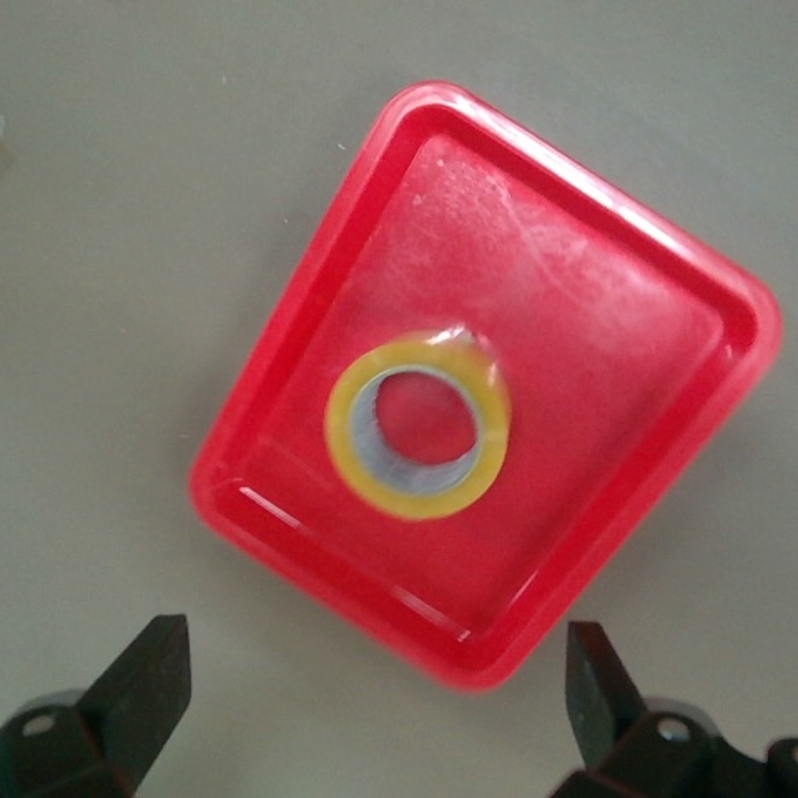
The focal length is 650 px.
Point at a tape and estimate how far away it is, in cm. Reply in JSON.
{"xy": [409, 489], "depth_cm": 41.0}
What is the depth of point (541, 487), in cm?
43.2
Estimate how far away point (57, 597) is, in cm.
53.8
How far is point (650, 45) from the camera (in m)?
0.356
